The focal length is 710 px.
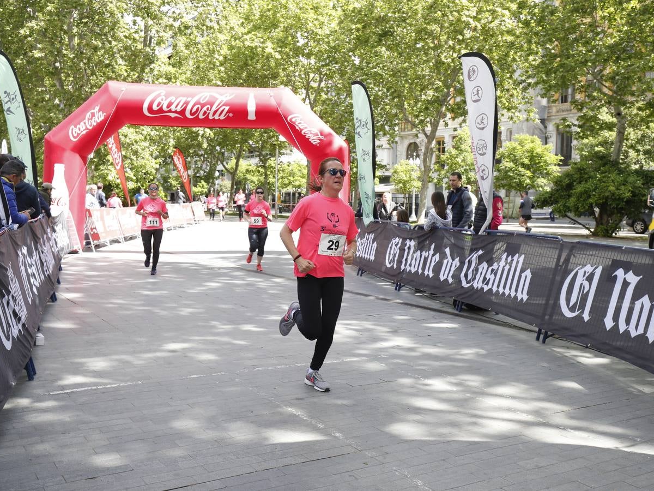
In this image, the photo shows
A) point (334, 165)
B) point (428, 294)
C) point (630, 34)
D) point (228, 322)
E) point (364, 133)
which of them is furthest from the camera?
point (630, 34)

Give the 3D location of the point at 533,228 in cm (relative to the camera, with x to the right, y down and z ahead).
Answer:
(1091, -88, 3734)

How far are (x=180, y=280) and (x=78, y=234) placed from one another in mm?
6283

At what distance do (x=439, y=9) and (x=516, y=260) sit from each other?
81.9 ft

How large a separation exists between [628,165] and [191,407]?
26.8m

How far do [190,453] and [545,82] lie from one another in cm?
2496

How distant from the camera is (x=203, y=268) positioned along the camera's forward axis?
15251 mm

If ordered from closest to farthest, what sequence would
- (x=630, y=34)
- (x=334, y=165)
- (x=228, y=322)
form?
1. (x=334, y=165)
2. (x=228, y=322)
3. (x=630, y=34)

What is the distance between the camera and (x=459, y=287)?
10.1m

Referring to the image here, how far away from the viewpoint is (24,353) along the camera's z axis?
5.81m

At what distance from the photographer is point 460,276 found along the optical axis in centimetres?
1014

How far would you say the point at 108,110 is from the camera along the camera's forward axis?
1664 centimetres

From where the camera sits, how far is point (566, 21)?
2623cm

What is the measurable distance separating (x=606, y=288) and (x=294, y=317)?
10.1 ft

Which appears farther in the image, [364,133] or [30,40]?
[30,40]

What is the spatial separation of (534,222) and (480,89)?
38.0m

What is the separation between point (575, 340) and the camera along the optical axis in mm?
7233

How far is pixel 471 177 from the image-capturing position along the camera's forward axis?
53.9m

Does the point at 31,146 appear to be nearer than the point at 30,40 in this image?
Yes

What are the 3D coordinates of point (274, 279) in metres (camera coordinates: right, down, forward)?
(-0.99, 0.65, 13.52)

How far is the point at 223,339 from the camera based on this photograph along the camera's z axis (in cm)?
796

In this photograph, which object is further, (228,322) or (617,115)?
(617,115)

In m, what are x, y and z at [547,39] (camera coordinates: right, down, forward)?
(8.29, -7.75, 26.54)
